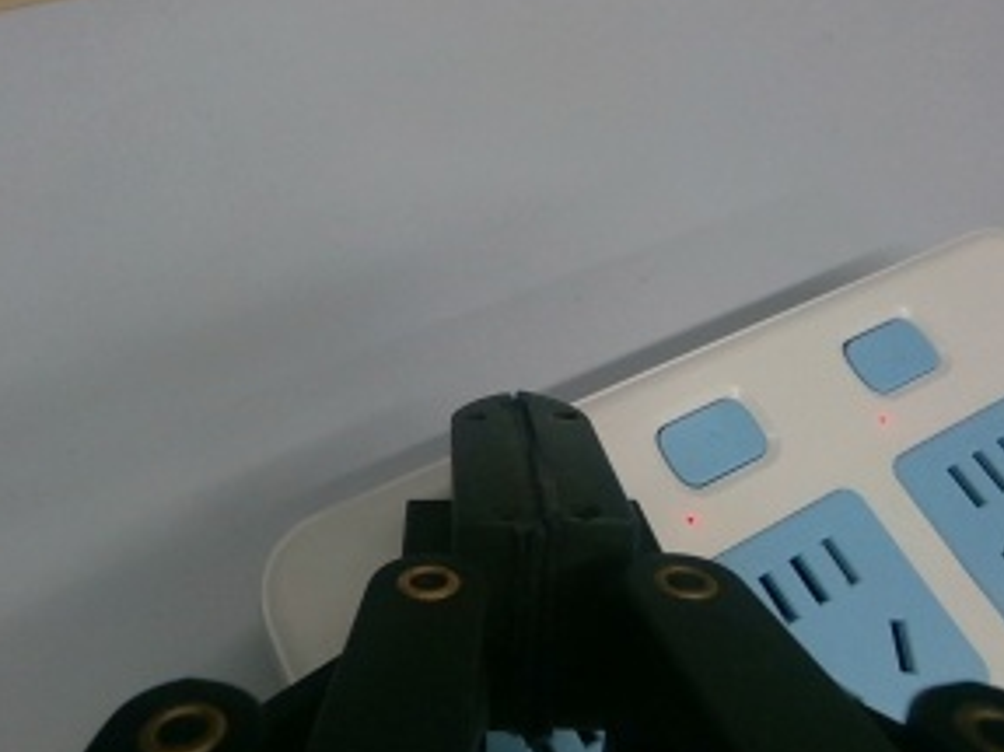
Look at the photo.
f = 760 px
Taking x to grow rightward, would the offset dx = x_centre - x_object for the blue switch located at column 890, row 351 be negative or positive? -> negative
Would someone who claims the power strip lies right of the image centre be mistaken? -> no
